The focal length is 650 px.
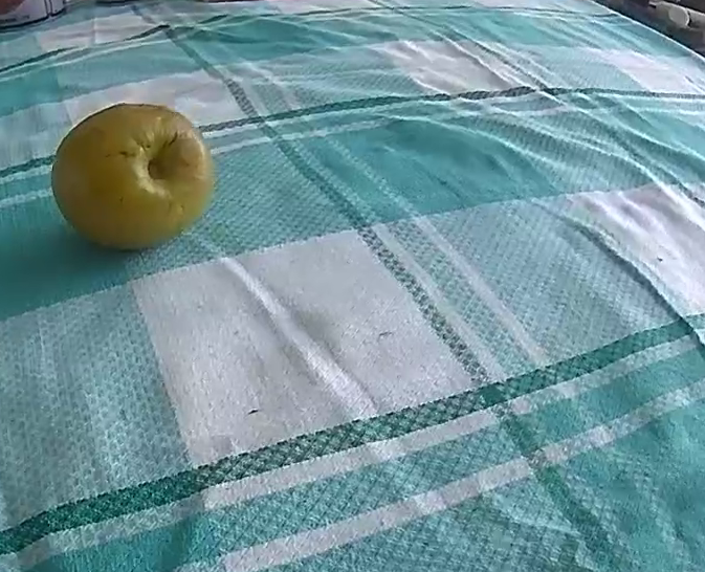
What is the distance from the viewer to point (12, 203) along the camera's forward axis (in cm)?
22.5

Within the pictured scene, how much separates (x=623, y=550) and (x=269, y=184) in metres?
0.172

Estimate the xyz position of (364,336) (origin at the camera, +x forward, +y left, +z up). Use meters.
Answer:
(0.176, -0.003, -0.014)

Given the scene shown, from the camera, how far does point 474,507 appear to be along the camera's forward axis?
136mm

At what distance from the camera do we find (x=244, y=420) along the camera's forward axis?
14.9 cm

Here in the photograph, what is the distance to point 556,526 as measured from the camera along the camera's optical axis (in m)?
0.133

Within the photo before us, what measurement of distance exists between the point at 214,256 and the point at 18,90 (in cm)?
21.7

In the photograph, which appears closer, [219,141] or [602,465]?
[602,465]

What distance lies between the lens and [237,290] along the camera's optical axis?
18.8cm

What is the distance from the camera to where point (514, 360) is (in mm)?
175

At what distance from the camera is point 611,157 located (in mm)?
290

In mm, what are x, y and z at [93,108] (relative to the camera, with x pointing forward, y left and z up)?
(295, 122, 94)

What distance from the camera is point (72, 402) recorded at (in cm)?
14.7

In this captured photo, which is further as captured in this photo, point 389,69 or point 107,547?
point 389,69

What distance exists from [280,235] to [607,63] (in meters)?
0.326

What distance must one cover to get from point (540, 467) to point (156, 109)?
0.149 meters

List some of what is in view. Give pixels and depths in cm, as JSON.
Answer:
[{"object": "yellow-green apple", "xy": [134, 176], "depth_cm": 17.9}, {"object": "desk", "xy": [313, 377], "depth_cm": 16.2}]

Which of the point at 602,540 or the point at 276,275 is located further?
the point at 276,275
